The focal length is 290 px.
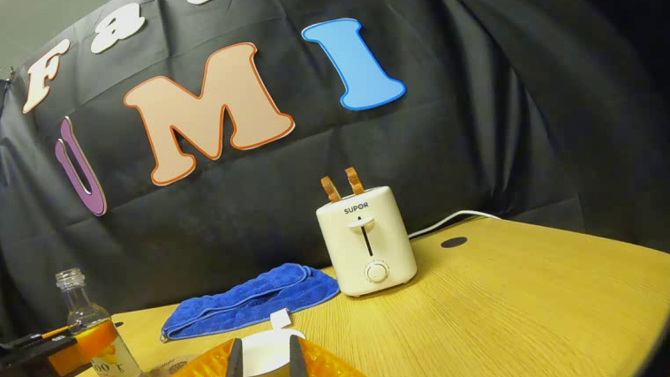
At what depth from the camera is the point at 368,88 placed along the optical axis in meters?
0.698

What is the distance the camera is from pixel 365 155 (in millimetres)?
687

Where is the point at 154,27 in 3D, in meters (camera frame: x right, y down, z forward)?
(-0.548, -0.658, 0.667)

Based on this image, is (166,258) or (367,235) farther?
(166,258)

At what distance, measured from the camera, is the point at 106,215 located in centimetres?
60.2

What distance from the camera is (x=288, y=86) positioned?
0.682m

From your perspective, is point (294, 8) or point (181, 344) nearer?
point (181, 344)

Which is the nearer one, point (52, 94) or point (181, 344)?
point (181, 344)

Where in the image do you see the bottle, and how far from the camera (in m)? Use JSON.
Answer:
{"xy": [101, 337], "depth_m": 0.172}

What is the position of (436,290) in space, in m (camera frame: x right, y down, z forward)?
(0.150, 0.153, 0.357)

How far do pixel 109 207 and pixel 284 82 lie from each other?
0.628 meters

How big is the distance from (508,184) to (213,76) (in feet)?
2.834

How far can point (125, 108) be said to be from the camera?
63.2cm

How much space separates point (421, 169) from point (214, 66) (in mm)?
625

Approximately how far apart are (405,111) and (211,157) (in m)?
0.513

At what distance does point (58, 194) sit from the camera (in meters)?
0.583

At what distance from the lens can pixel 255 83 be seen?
2.201 feet

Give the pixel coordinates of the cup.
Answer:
(267,350)

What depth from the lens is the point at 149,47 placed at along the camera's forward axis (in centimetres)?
65.7

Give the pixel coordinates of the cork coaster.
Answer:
(169, 370)
